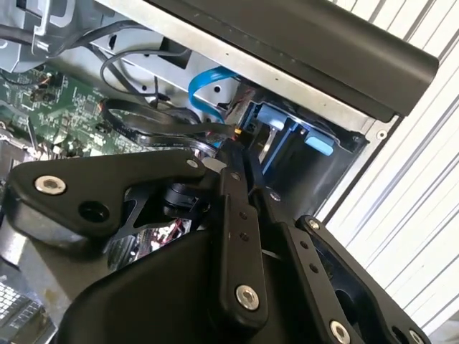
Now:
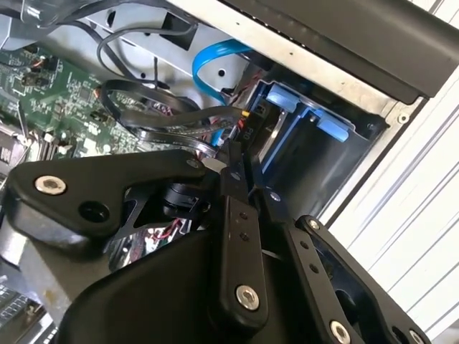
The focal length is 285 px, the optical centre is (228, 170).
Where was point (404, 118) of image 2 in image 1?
[382, 135]
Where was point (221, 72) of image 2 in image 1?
[217, 89]
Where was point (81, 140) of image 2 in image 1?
[87, 150]
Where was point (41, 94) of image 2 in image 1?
[49, 108]
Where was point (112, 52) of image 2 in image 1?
[115, 68]
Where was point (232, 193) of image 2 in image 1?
on the gripper
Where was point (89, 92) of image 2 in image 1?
[93, 105]
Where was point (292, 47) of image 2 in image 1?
[277, 74]
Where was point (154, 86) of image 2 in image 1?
[155, 98]
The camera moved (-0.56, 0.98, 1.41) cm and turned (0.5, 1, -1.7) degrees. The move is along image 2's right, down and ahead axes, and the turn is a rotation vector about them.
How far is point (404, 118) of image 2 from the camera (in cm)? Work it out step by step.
In image 1: (382, 135)
Lens distortion: small
Without the rotation = (382, 135) rotated by (-0.5, -1, 1.7) degrees = (376, 142)
Disparity in x = 376 − 404 = -28 px
Pixels from centre = 376 − 228 = 148 px
Depth = (focal length × move right − pixels from centre × move ahead) / disparity = (285 × (-0.56) − 148 × 1.41) / (-28) = (-159.6 − 208.68) / (-28) = -368.28 / (-28) = 13.2 cm
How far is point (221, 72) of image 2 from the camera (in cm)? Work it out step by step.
In image 1: (217, 89)
Lens distortion: small
Without the rotation = (217, 89) rotated by (-0.5, -1, 1.7) degrees = (214, 91)
Disparity in y = 91 − 72 = 19 px
Pixels from centre = 91 − 170 = -79 px
Depth = (focal length × move down − pixels from centre × move ahead) / disparity = (285 × 0.98 − (-79) × 1.41) / 19 = (279.3 − (-111.39)) / 19 = 390.69 / 19 = 20.6 cm
